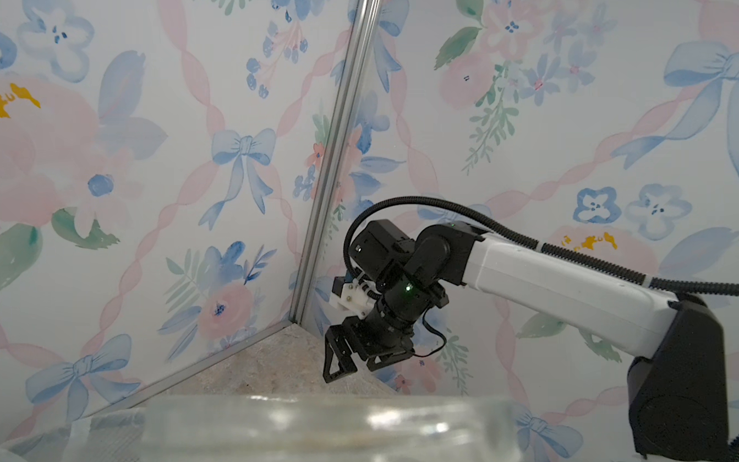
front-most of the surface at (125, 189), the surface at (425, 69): surface at (125, 189)
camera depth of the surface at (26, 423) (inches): 17
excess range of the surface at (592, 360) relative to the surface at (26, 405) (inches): 9
